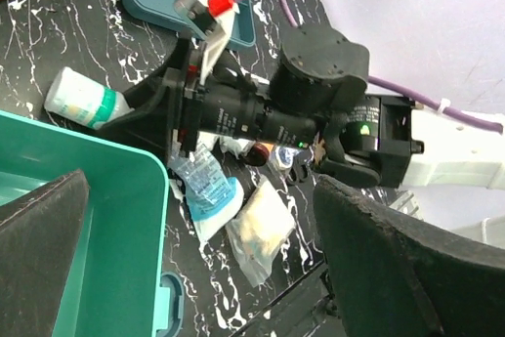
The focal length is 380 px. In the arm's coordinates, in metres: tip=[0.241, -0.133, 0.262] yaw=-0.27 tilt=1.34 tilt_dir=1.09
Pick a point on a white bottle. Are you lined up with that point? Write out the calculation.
White bottle: pixel (75, 98)
Going straight down, the gripper lands at: (13, 236)
Offset right in the picture ≈ 0.022 m
Offset up in the picture ≈ 0.122 m
Picture right, in the arm's axes = (cos(yaw), sin(yaw)) = (cos(-0.27), sin(-0.27)) = (0.964, -0.267)
Picture up, in the arm's axes = (-sin(yaw), cos(yaw)) = (0.267, 0.964)
Move = offset right × picture right + offset up × picture up = 0.022 × (0.964, -0.267) + 0.122 × (0.267, 0.964) = (0.054, 0.112) m
Goal = tip + move = (0.241, -0.133) + (0.054, 0.112) = (0.295, -0.021) m
Length of the move = √(0.054² + 0.112²) = 0.124 m
Lined up (within 0.02 m)? 0.124 ≥ 0.02, so no
